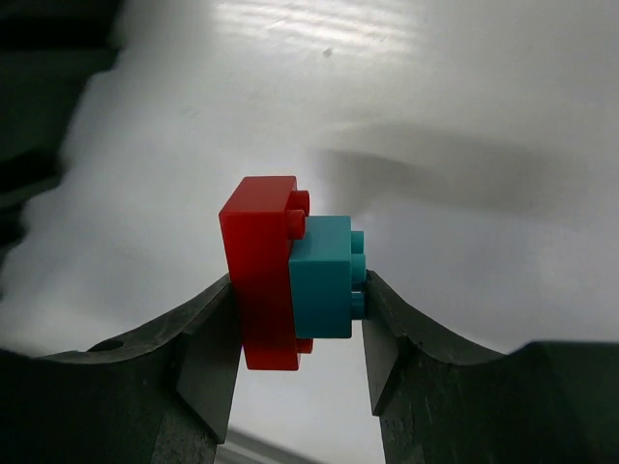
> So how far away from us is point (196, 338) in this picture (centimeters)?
Point (196, 338) sits about 8.6 centimeters away.
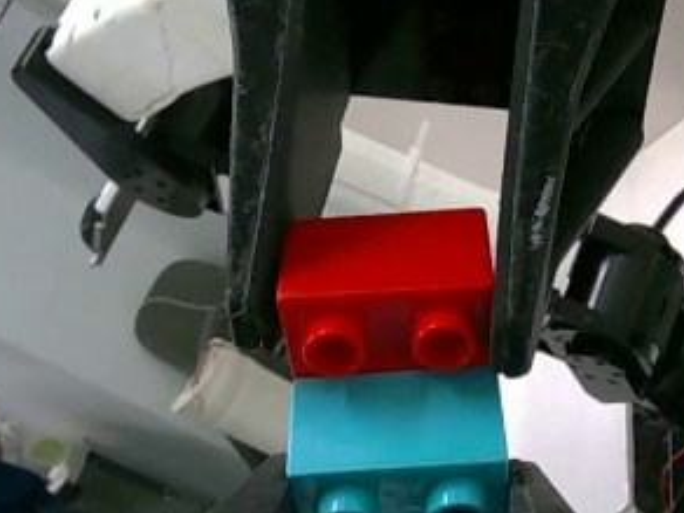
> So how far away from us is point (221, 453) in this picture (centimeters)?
Point (221, 453) sits about 298.7 centimeters away.
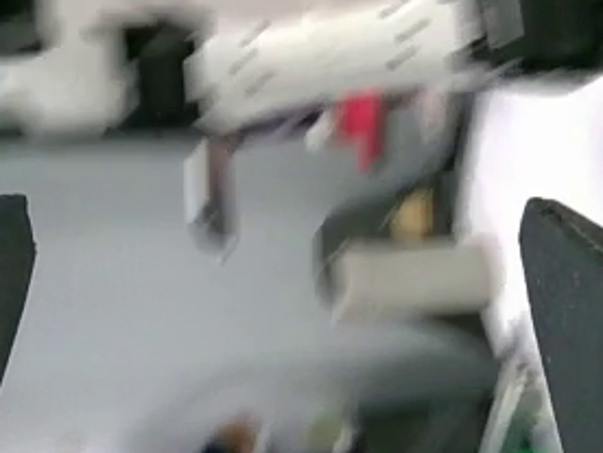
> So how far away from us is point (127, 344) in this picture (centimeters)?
Point (127, 344) sits about 307.2 centimeters away.
